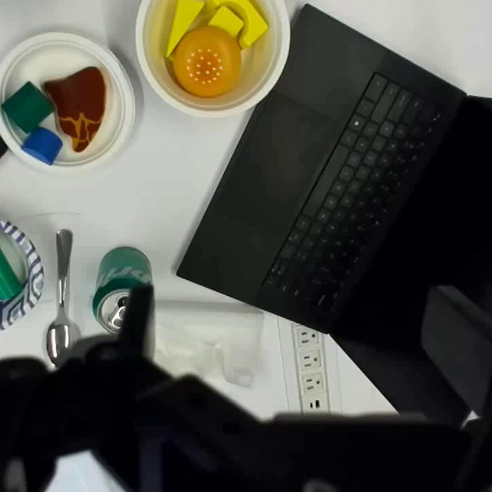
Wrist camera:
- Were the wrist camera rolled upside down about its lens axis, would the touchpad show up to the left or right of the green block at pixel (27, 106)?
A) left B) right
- A) left
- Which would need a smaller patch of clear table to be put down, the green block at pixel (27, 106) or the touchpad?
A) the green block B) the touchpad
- A) the green block
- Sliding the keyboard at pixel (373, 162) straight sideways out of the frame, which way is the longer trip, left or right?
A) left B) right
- A) left
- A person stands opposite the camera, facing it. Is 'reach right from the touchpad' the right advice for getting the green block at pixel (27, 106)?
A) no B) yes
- B) yes
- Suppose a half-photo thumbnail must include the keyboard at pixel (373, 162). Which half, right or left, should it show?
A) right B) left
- A) right
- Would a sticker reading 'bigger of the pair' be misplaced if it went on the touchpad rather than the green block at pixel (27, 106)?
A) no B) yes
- A) no
